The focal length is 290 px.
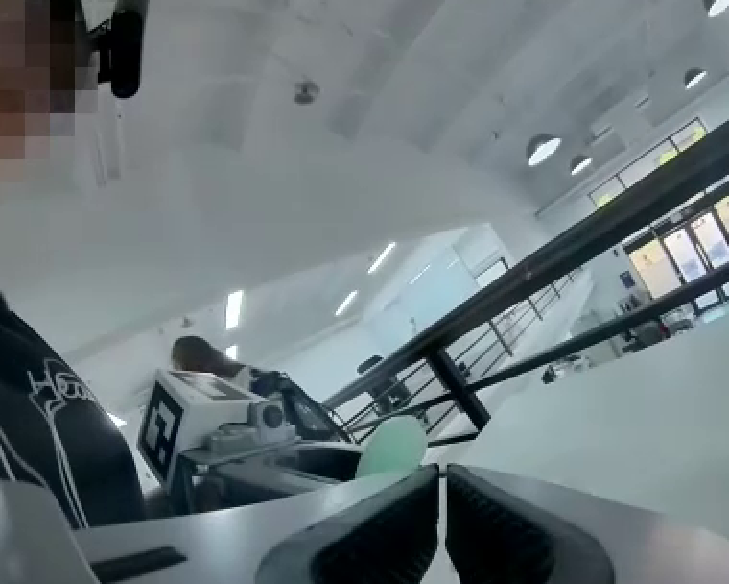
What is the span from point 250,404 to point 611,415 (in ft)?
1.442

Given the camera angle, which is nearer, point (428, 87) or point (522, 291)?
point (522, 291)

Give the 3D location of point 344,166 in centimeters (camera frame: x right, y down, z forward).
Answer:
(-30.0, -160.4, 371.0)

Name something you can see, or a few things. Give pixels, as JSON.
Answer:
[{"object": "soap", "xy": [390, 450]}]

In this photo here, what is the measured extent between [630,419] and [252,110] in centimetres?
353.1

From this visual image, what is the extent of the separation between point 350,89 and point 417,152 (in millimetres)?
1647

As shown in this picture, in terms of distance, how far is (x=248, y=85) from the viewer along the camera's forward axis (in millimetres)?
2502

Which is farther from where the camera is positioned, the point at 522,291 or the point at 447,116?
the point at 447,116

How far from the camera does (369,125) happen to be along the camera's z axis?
3.657 metres

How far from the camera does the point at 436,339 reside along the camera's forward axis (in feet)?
2.943

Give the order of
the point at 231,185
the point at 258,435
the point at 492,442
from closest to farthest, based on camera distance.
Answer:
the point at 258,435
the point at 492,442
the point at 231,185

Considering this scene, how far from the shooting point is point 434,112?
12.382 ft

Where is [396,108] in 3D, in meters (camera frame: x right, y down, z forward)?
(0.303, -2.400, 3.545)

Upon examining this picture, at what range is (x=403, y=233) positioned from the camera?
4.109 m

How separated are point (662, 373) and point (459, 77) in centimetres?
433.2

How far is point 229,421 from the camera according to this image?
0.203 meters

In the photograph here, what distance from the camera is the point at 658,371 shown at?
276 mm

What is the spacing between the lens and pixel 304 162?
3.436m
